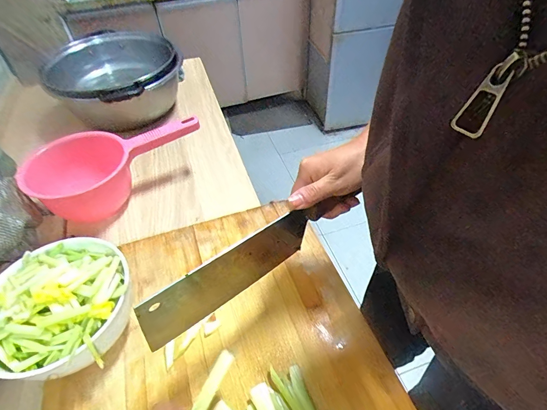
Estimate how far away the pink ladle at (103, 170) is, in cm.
57.3
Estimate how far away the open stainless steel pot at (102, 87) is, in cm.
74.3
